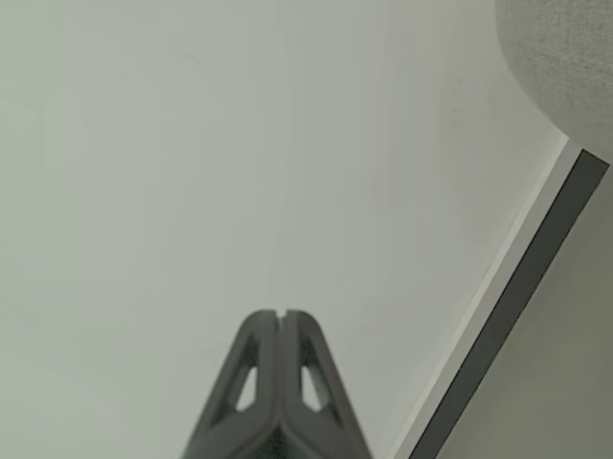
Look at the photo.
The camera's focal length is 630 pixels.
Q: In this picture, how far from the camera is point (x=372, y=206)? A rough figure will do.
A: 70 centimetres.
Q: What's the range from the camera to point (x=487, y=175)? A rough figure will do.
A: 71 centimetres.
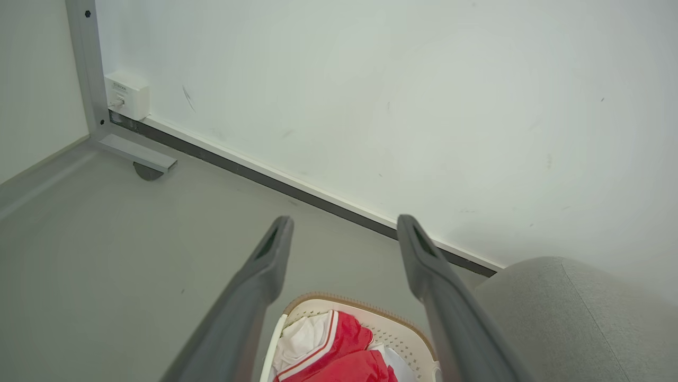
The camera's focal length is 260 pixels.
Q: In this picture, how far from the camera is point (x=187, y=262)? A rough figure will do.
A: 55 centimetres.
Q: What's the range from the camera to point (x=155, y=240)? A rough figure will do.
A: 55 centimetres.
